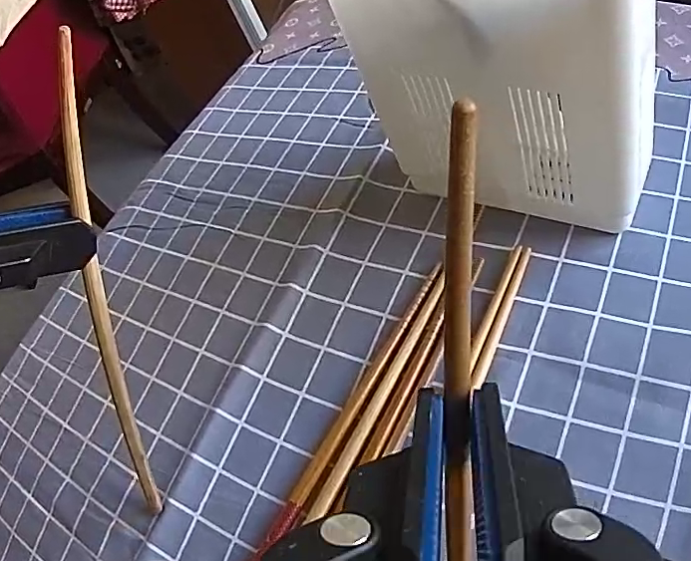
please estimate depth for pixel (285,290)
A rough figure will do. 35 cm
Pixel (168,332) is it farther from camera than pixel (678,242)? yes
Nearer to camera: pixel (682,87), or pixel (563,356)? pixel (563,356)
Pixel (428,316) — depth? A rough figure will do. 31 cm
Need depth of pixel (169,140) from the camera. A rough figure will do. 177 cm
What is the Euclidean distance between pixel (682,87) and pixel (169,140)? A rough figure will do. 164 cm
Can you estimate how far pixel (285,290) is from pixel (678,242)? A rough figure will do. 22 cm
